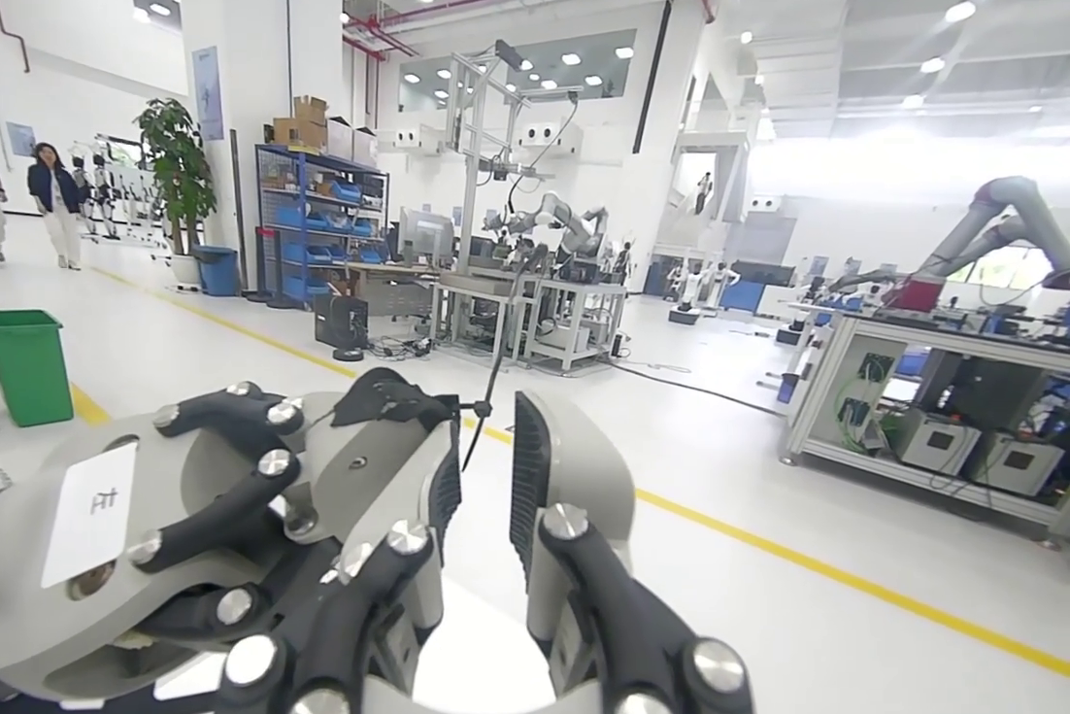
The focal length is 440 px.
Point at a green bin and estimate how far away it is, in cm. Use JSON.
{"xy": [24, 366], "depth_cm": 184.2}
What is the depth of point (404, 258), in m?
4.196
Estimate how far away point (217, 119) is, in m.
4.303
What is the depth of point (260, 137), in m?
4.419
